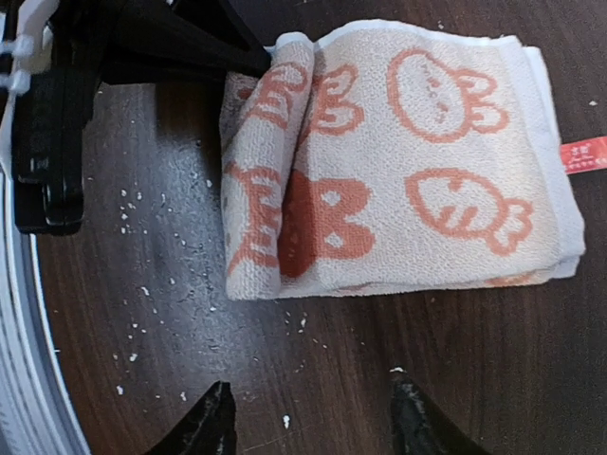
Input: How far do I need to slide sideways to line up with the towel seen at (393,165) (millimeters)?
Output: right: 35 millimetres
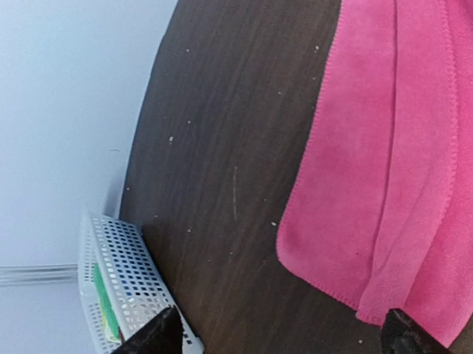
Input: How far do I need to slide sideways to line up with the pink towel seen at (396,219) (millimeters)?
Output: right: 75 millimetres
